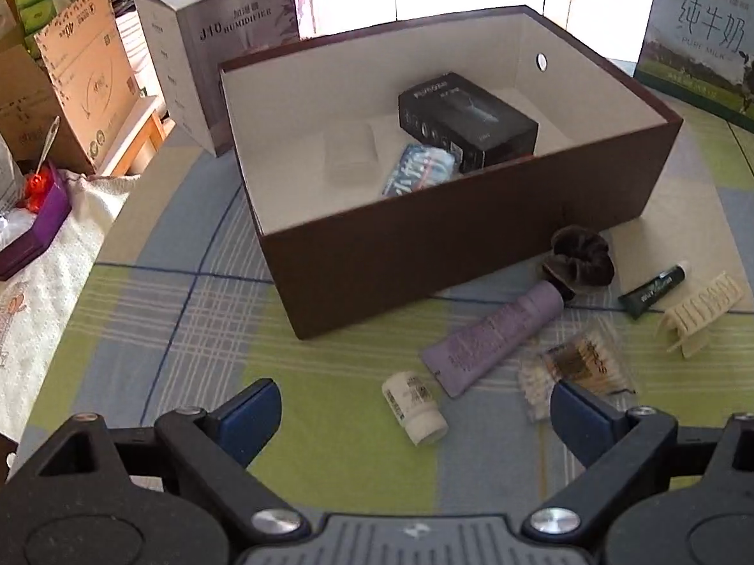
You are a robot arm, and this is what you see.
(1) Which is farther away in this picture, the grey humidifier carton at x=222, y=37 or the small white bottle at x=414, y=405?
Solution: The grey humidifier carton is the more distant one.
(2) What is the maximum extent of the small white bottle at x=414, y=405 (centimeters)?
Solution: close to 5.1 centimeters
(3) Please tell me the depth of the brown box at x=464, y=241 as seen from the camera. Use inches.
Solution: The camera is 13.1 inches from the brown box at x=464, y=241.
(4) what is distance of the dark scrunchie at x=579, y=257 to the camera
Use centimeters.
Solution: About 36.4 centimeters from the camera.
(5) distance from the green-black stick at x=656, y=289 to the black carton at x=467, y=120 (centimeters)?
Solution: About 23.4 centimeters apart.
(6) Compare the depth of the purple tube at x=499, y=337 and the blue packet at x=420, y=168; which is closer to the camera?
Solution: Should be the purple tube.
